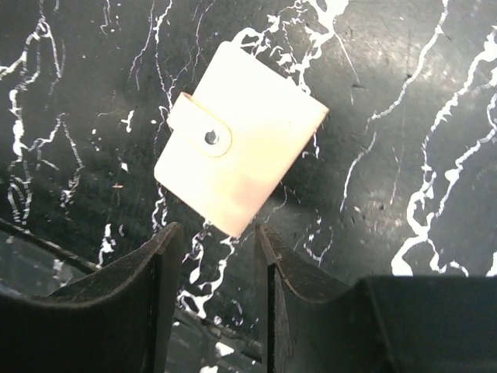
Prompt: How wide is the tan card holder, so I know how far to open the claw?
Response: 8.3 cm

